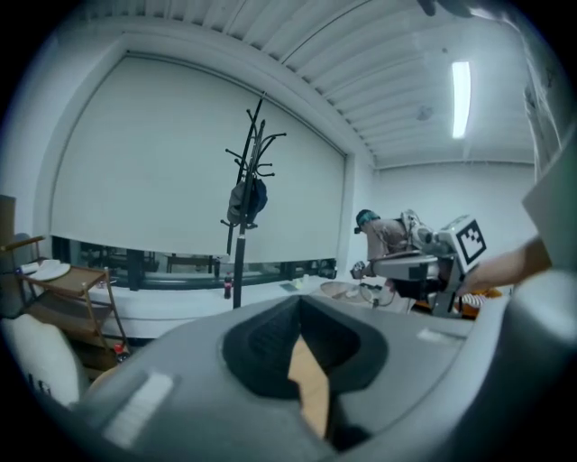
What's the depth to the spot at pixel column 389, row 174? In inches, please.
99.8 inches from the camera.
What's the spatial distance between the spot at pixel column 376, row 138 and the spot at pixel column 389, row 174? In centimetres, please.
Roughly 91.4 centimetres.
